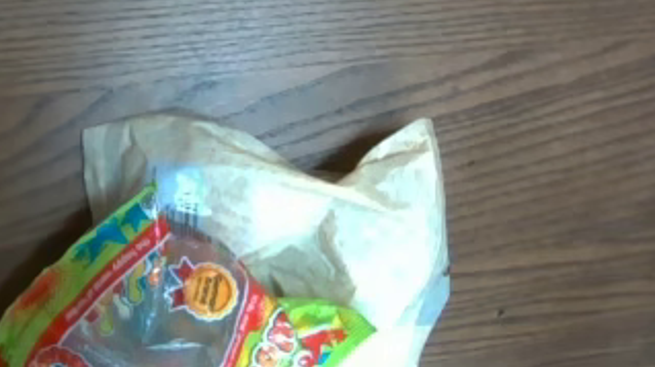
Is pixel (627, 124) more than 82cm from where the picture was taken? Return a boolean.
false
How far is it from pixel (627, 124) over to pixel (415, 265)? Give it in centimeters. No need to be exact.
18cm
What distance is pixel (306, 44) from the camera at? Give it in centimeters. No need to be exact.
36cm
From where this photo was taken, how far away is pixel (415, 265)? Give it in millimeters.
339mm
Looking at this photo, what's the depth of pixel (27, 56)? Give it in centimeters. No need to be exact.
32cm
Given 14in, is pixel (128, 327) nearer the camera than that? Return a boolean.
true
